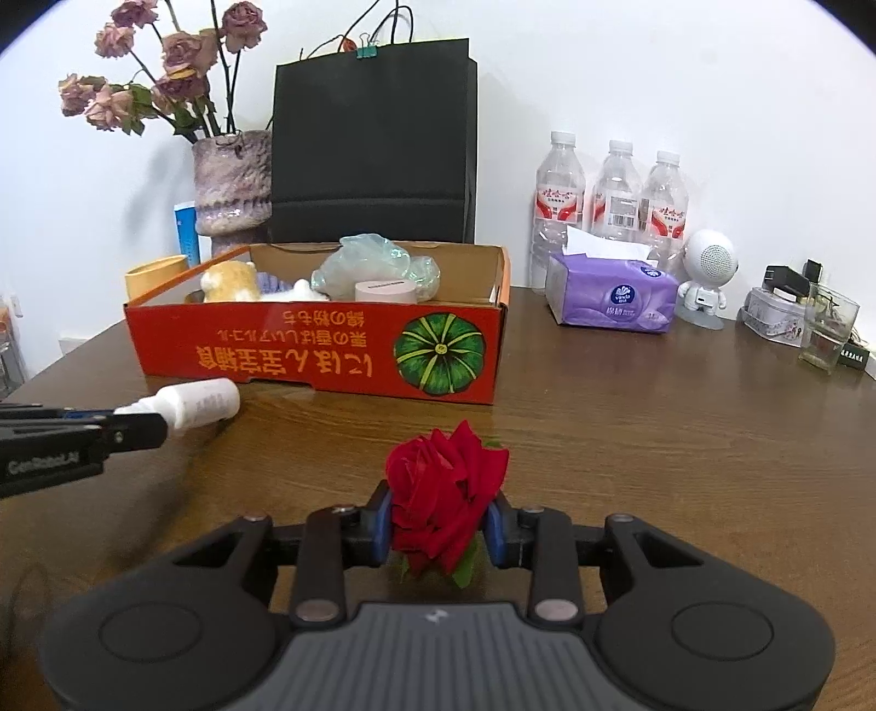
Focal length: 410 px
Teleop here, how wide is the red rose at x=445, y=482 so I can set the jaws? [centimetres] Roughly is fine.
3
Find the depth of the purple tissue pack. [centimetres] Roughly is fine.
39
Length of the straight line joining the box at x=436, y=349 and the purple tissue pack at x=628, y=295? [centimetres] Roughly is fine.
26
